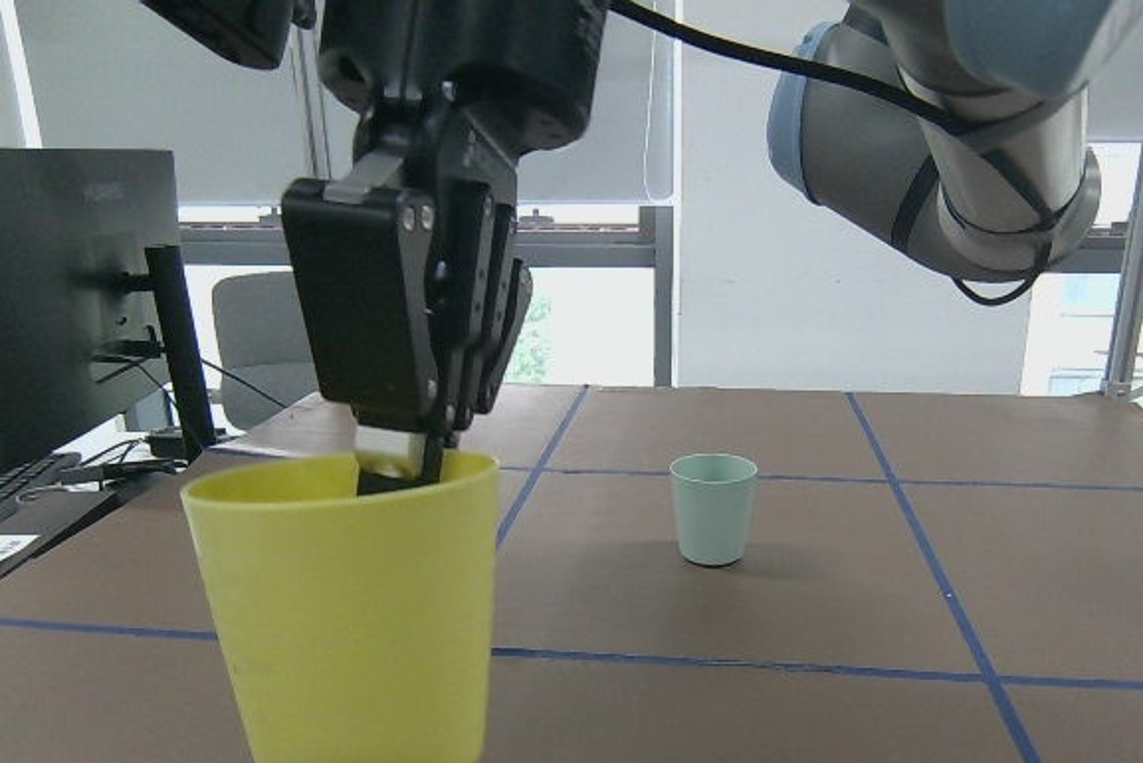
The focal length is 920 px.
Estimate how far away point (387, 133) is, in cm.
22.9
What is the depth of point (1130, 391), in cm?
138.4
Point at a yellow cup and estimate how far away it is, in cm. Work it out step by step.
Position in the image: (359, 625)
Edge pixels: (218, 641), (492, 630)
Apparent span = sqrt((492 - 218)**2 + (641 - 630)**2) = 274 px
True span ~ 7.6 cm
Distance from the camera = focal length * true span / apparent span = 920 * 7.6 / 274 = 25.5 cm
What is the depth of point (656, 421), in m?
1.231
